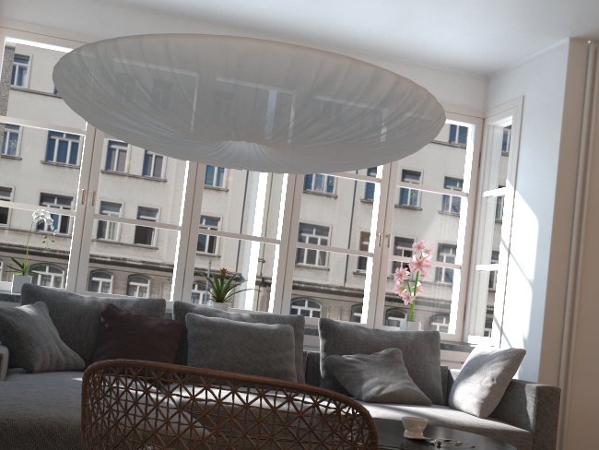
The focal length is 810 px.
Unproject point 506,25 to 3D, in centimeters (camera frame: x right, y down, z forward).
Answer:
(126, -122, 516)

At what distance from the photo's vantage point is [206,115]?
268 centimetres

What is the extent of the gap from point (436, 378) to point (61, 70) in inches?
126

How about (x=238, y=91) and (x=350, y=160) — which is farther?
(x=350, y=160)

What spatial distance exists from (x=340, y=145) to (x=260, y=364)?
6.66ft

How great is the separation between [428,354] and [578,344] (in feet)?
3.00

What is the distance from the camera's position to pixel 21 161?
197ft

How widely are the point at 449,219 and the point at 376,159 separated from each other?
173 ft

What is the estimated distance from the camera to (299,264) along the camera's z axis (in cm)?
5590

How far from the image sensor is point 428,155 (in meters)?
55.9

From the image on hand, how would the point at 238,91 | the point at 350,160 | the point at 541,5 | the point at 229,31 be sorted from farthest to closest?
the point at 229,31 → the point at 541,5 → the point at 350,160 → the point at 238,91

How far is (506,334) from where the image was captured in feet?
17.8

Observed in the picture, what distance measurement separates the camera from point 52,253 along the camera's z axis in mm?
59301

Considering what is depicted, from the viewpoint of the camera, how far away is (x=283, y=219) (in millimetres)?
5589

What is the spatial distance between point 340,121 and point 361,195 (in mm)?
53594

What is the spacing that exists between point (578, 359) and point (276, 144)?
3058 mm

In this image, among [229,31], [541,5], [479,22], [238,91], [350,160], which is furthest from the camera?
[229,31]

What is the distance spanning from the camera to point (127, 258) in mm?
59180

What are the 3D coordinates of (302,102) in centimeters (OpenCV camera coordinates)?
(1, -38, 256)

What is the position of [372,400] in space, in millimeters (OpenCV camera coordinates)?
(404, 971, 4487)

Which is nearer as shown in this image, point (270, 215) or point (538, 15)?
point (538, 15)

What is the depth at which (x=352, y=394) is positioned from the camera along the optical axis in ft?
15.2

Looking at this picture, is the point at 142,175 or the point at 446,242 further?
the point at 142,175
